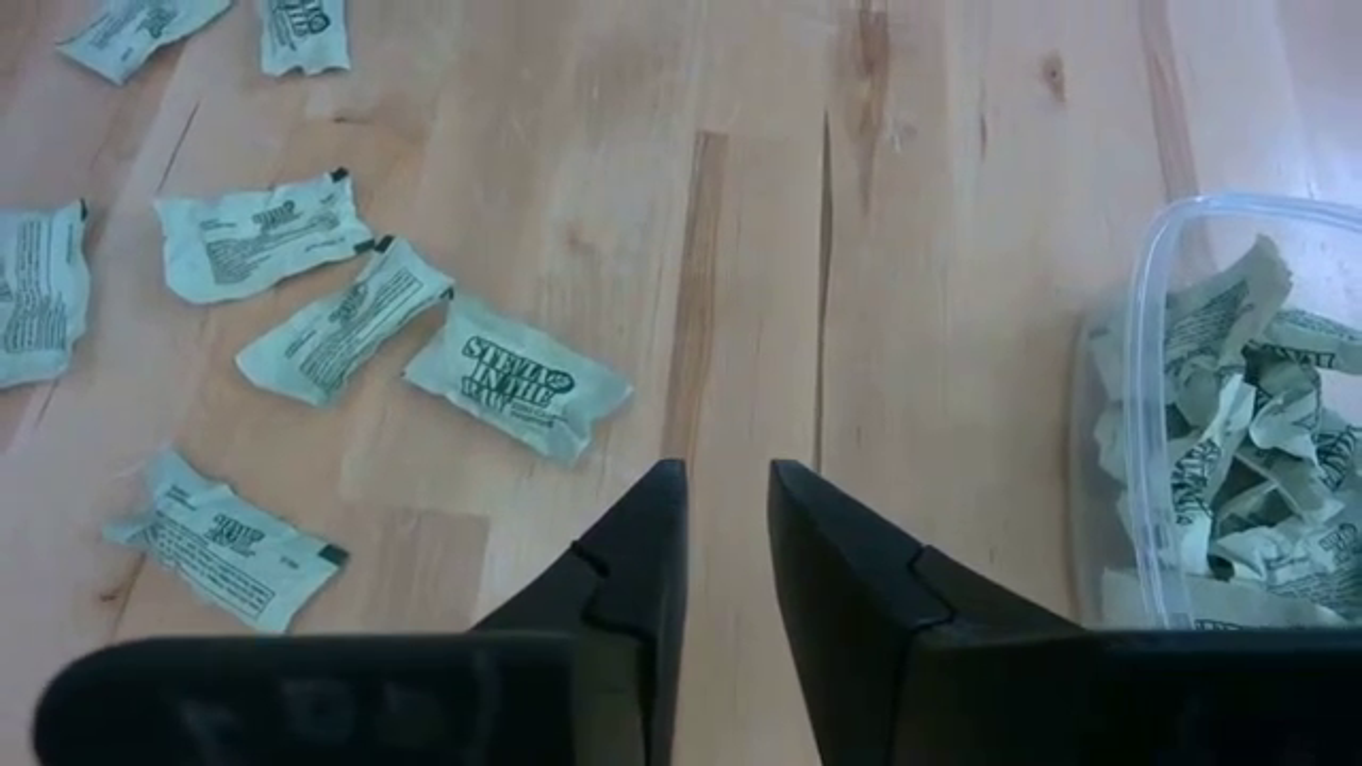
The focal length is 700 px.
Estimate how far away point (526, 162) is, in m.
0.226
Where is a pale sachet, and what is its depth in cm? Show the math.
Location: (247, 237)
Endpoints: (164, 255), (363, 221)
Span in the image = sqrt((363 - 164)^2 + (255 - 221)^2) = 202 px
Actual span ≈ 5.6 cm
Depth = focal length * actual span / span in the image = 700 * 5.6 / 202 = 19.4 cm
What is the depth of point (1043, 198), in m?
0.233
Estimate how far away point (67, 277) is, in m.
0.198
